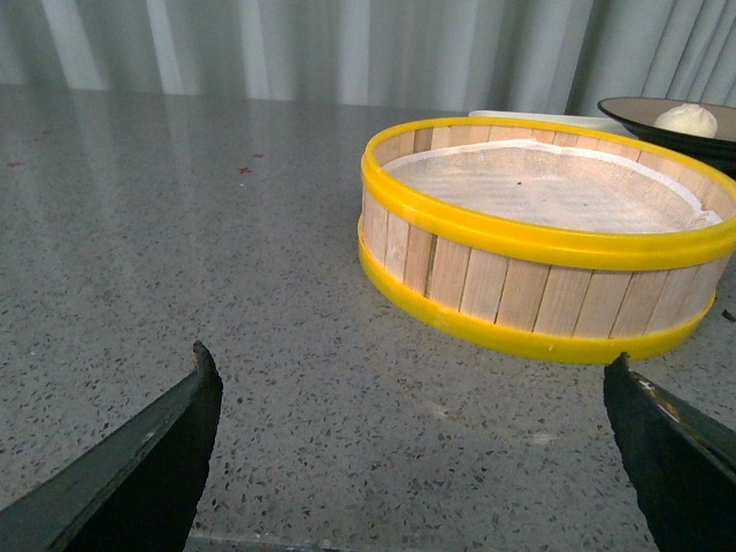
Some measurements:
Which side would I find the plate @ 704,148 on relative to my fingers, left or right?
Right.
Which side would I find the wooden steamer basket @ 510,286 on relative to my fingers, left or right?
Right.
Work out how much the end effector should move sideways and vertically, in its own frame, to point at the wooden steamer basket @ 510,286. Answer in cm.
Right 5.6 centimetres / down 3.6 centimetres.
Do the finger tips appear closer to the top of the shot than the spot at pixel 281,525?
Yes.
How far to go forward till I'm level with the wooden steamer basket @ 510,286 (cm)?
Roughly 10.2 centimetres.
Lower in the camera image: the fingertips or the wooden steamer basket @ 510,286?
The fingertips.
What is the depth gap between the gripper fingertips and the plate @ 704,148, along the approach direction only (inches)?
Roughly 10.6 inches.
